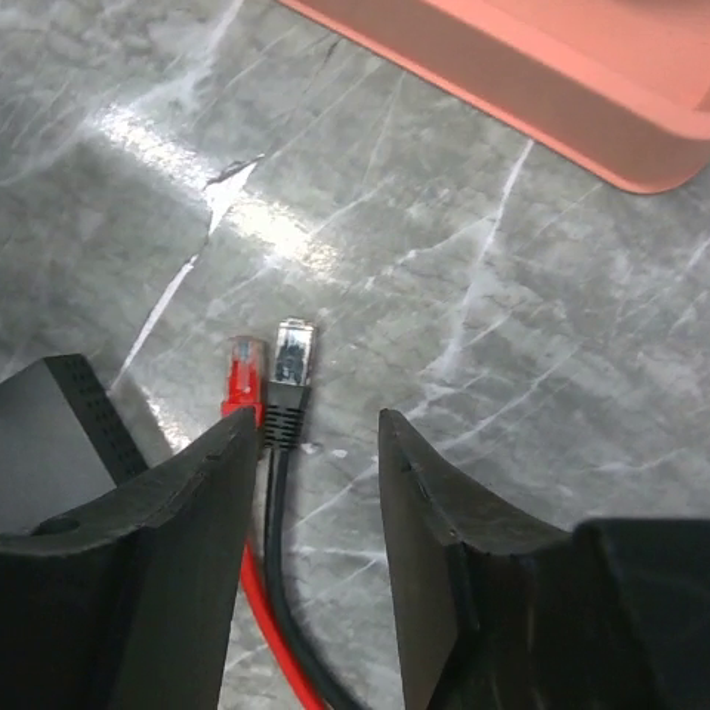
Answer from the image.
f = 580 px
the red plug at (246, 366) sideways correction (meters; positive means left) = +0.024
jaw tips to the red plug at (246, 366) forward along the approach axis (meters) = 0.037
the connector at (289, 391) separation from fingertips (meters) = 0.041
